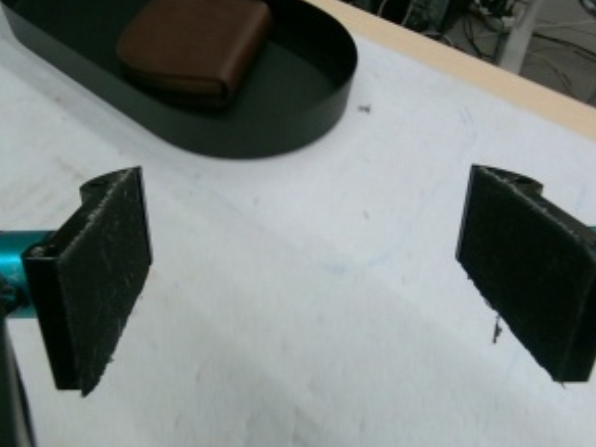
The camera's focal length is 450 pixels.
(1) I'm trying to tell which is farther from the camera, the spot at pixel column 470, row 31 or the black oval tray near column 286, row 127.
Solution: the spot at pixel column 470, row 31
